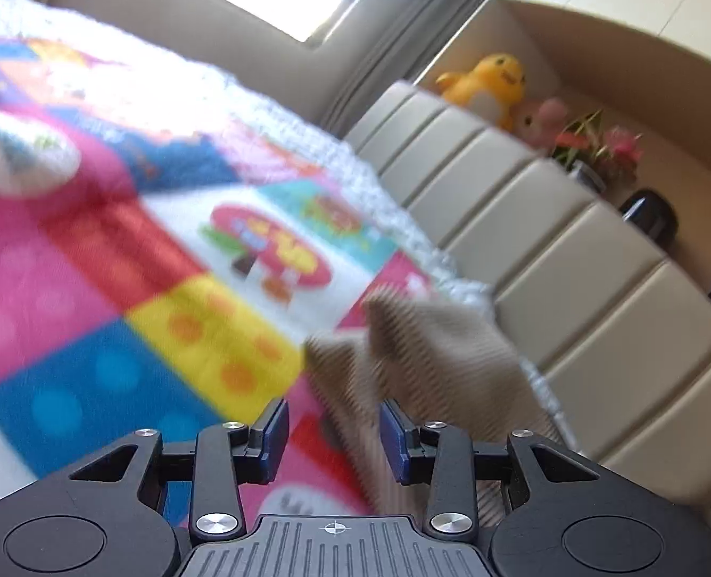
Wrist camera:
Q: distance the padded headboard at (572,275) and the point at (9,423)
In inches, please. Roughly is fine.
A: They're about 30 inches apart.
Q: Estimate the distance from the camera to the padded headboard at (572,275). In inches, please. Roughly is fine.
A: 25 inches, roughly.
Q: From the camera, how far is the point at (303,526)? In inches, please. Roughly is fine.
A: About 2 inches from the camera.
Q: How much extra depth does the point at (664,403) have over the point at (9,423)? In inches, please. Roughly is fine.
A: Around 14 inches, I think.
